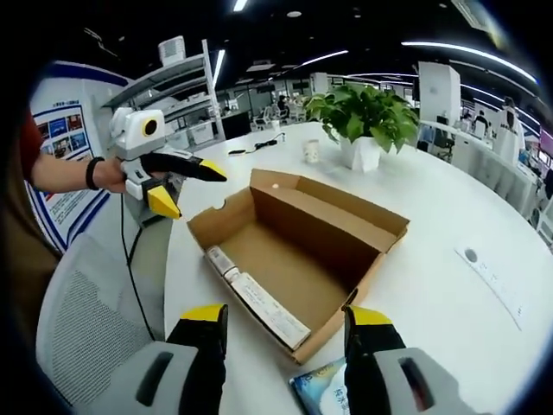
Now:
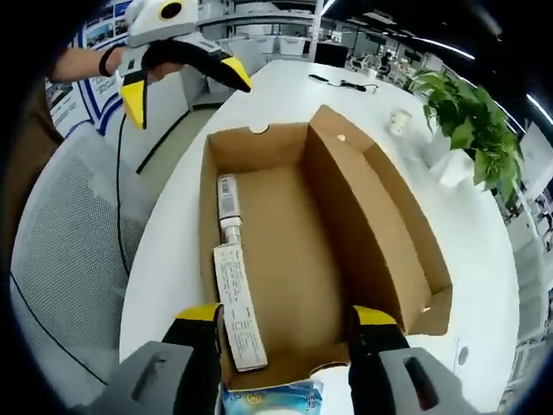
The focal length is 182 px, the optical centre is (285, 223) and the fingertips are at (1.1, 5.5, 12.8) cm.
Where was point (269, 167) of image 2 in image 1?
[238, 230]
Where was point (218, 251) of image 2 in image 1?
[234, 283]
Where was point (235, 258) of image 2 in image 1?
[248, 280]
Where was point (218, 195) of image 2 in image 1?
[213, 262]
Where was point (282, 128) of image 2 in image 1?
[236, 197]
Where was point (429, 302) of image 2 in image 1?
[395, 240]
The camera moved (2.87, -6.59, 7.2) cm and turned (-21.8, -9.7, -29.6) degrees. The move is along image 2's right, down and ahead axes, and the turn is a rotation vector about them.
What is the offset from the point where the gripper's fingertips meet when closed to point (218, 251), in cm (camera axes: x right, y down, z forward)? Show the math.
In image 1: (234, 283)
Lens distortion: small
With the camera's turn undone = (234, 283) rotated by (21.8, 9.7, 29.6) degrees = (262, 191)
Parallax in y = 191 - 251 = -60 px
Pixels from centre = 191 - 223 = -32 px
Depth = (focal length * move down - pixels from centre * move ahead) / parallax = (182 * (-6.59) - (-32) * 7.2) / (-60) = (-1199.38 - (-230.4)) / (-60) = -968.98 / (-60) = 16.1 cm
Right of the camera: about -6.4 cm
Down from the camera: about 2.6 cm
Offset = (right, down, depth) - fingertips = (-6.4, 2.6, 16.1) - (1.1, 5.5, 12.8) = (-7.5, -2.9, 3.3) cm
Between the fingers? no
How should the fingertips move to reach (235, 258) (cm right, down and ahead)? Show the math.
In image 1: (248, 280)
Lens distortion: small
With the camera's turn undone = (248, 280) rotated by (21.8, 9.7, 29.6) degrees = (274, 195)
Parallax in y = 195 - 258 = -63 px
Pixels from centre = 195 - 223 = -28 px
Depth = (focal length * move down - pixels from centre * move ahead) / parallax = (182 * (-6.59) - (-28) * 7.2) / (-63) = (-1199.38 - (-201.6)) / (-63) = -997.78 / (-63) = 15.8 cm
Right of the camera: about -4.5 cm
Down from the camera: about 3.1 cm
Offset = (right, down, depth) - fingertips = (-4.5, 3.1, 15.8) - (1.1, 5.5, 12.8) = (-5.6, -2.4, 3.0) cm
Between the fingers? no
